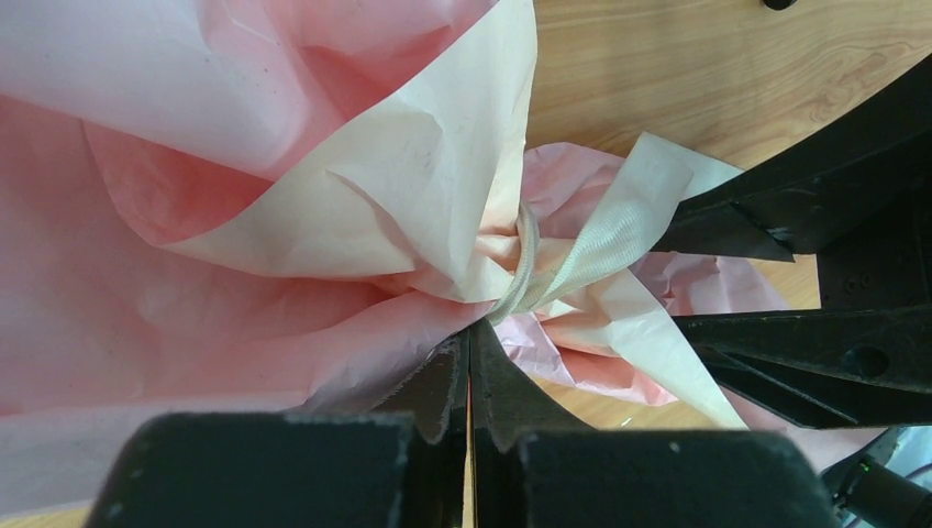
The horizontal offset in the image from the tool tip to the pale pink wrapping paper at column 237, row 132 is 4.9 cm left.
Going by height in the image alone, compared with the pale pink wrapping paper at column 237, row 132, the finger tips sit lower.
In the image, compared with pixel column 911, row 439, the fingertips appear higher.
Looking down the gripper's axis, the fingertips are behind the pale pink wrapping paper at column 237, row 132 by 0.5 cm.
